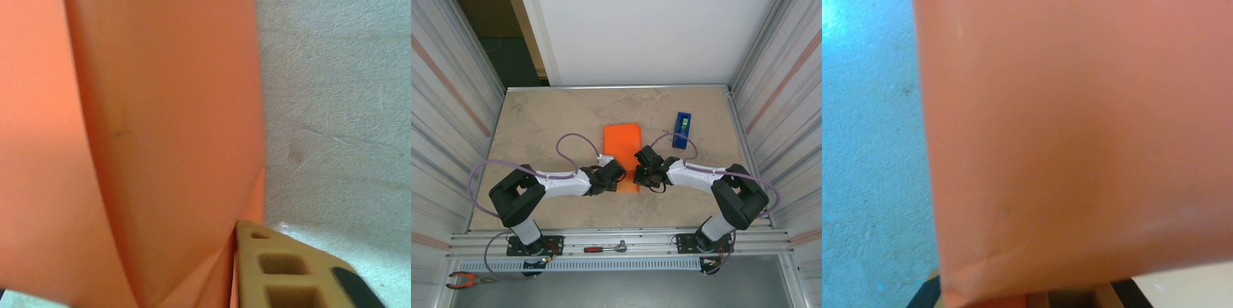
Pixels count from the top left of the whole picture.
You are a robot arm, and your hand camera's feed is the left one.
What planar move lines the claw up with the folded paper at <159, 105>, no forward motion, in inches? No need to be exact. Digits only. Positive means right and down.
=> [-1, -2]
